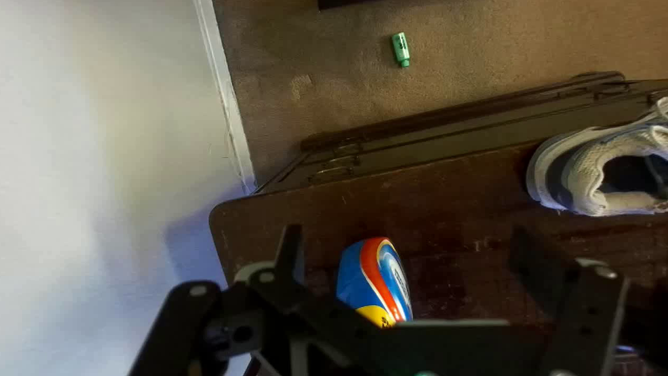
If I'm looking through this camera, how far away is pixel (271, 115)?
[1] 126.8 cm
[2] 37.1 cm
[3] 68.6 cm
[1] 126.8 cm
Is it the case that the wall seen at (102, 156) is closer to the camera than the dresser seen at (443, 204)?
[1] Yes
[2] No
[2] No
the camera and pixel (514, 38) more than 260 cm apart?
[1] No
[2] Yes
[1] No
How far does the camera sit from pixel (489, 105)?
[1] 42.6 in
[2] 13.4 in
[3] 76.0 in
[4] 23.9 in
[1] 42.6 in
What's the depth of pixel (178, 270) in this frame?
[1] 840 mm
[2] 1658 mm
[1] 840 mm
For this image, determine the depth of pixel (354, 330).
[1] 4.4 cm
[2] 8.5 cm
[2] 8.5 cm
